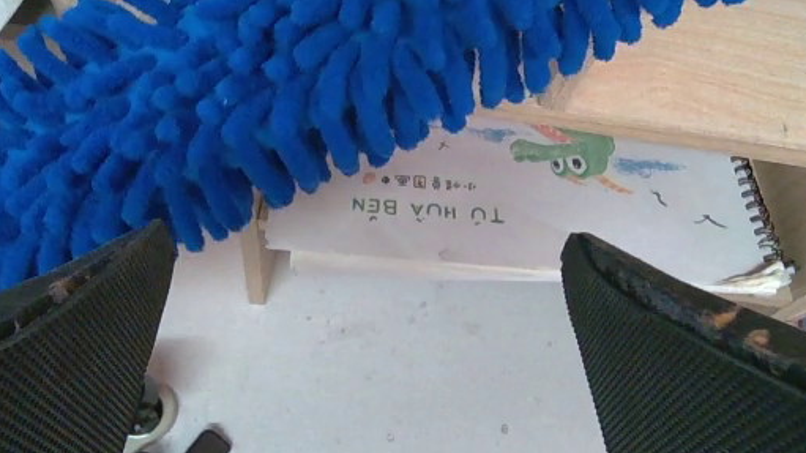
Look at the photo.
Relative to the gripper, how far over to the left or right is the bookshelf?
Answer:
right 17.3 cm
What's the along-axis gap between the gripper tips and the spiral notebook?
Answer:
12.8 cm
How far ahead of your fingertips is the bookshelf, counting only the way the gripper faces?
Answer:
12.2 cm
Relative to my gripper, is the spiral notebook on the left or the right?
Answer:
right
